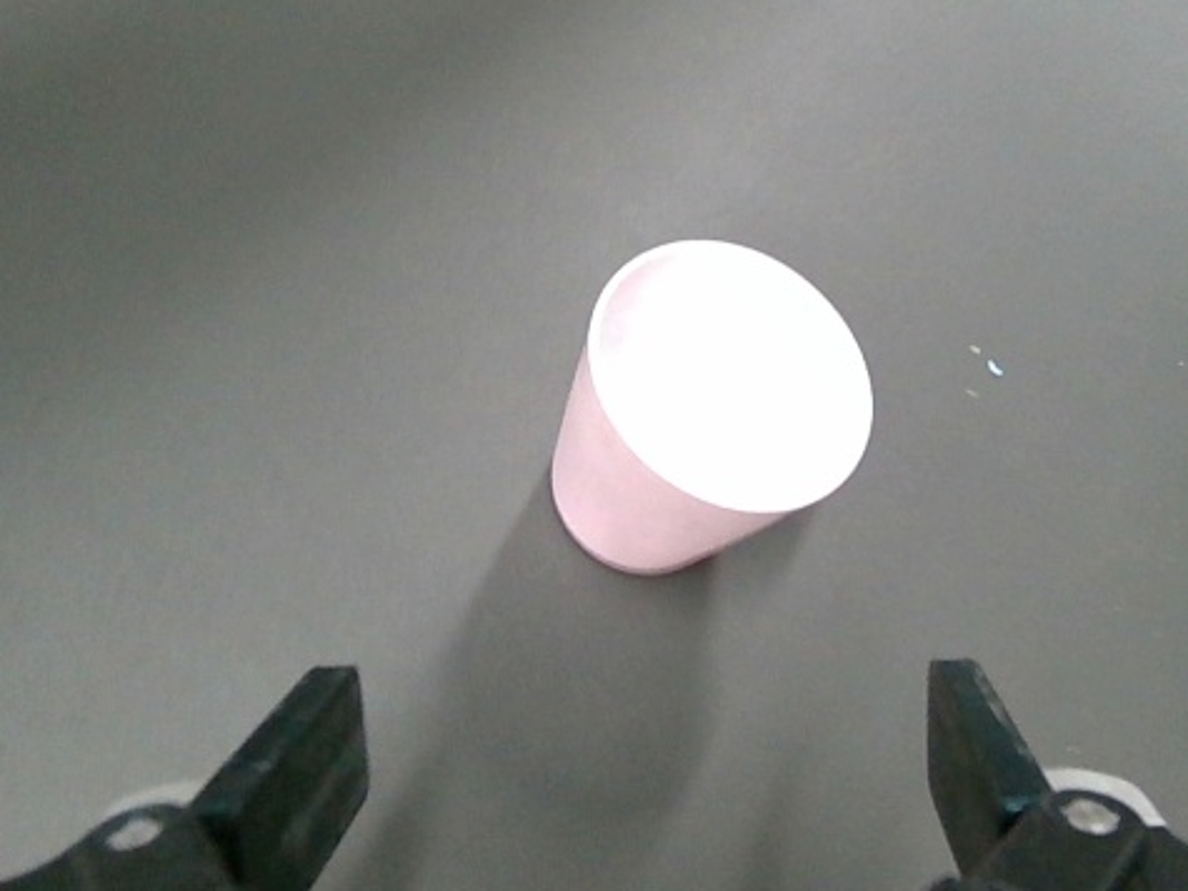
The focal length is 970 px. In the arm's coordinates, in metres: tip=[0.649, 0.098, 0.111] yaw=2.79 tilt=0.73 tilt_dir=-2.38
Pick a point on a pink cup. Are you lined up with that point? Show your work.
Pink cup: pixel (729, 449)
Spot straight below the gripper: (526, 806)
Error right in the picture: about 0.033 m
Error up in the picture: about 0.077 m
Picture right, in the arm's axes = (cos(yaw), sin(yaw)) = (cos(2.79), sin(2.79)) = (-0.939, 0.344)
Picture up, in the arm's axes = (-sin(yaw), cos(yaw)) = (-0.344, -0.939)
Move = error right * picture right + error up * picture up = 0.033 * (-0.939, 0.344) + 0.077 * (-0.344, -0.939) = (-0.057, -0.061) m
New position = tip + move = (0.649, 0.098) + (-0.057, -0.061) = (0.592, 0.037) m
Distance to move = sqrt((-0.057)^2 + (-0.061)^2) = 0.083 m
Lined up (within 0.02 m)? 0.083 >= 0.02, so no
